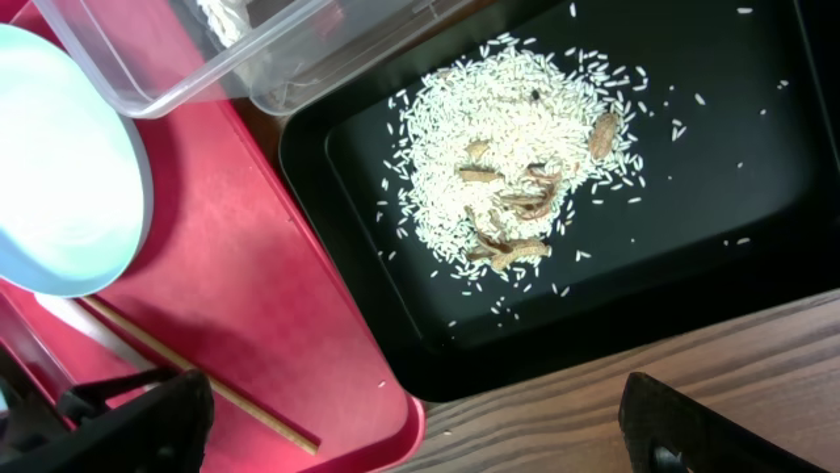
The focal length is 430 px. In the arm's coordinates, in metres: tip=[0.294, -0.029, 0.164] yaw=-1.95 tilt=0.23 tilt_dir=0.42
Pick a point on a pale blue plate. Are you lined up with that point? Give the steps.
Pale blue plate: pixel (74, 162)
Going straight down, the gripper lands at: (463, 219)
Gap right in the image ~ -0.272 m
Gap up in the image ~ 0.029 m
Image right, in the arm's axes = (cos(yaw), sin(yaw)) = (cos(-1.95), sin(-1.95)) = (-0.370, -0.929)
Image up, in the arm's axes = (-sin(yaw), cos(yaw)) = (0.929, -0.370)
Move = gap right * image right + gap up * image up = -0.272 * (-0.370, -0.929) + 0.029 * (0.929, -0.370) = (0.128, 0.242) m
Goal = tip + move = (0.294, -0.029) + (0.128, 0.242) = (0.422, 0.213) m
Distance to move = sqrt(0.128**2 + 0.242**2) = 0.274 m
Lined up (within 0.02 m)? 0.274 >= 0.02, so no
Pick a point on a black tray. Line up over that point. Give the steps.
Black tray: pixel (663, 284)
Going straight down, the gripper lands at: (463, 219)
Gap right in the image ~ 0.117 m
Gap up in the image ~ -0.034 m
Image right, in the arm's axes = (cos(yaw), sin(yaw)) = (cos(-1.95), sin(-1.95)) = (-0.370, -0.929)
Image up, in the arm's axes = (-sin(yaw), cos(yaw)) = (0.929, -0.370)
Move = gap right * image right + gap up * image up = 0.117 * (-0.370, -0.929) + (-0.034) * (0.929, -0.370) = (-0.075, -0.096) m
Goal = tip + move = (0.294, -0.029) + (-0.075, -0.096) = (0.219, -0.125) m
Distance to move = sqrt((-0.075)**2 + (-0.096)**2) = 0.122 m
Lined up to begin with (within 0.02 m)? 0.122 >= 0.02, so no
